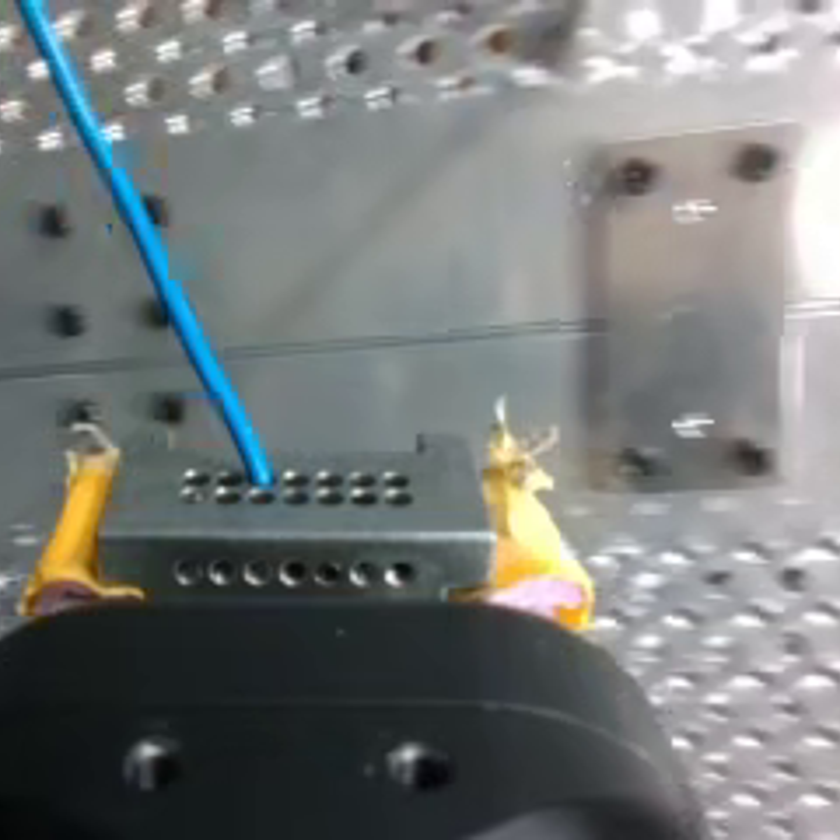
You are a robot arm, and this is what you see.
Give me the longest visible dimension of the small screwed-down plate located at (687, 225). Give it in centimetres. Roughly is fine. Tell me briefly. The estimated length of the small screwed-down plate located at (687, 225) is 10 cm.
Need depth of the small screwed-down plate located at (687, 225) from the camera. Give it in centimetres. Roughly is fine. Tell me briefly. The distance between the lens and the small screwed-down plate located at (687, 225) is 29 cm.
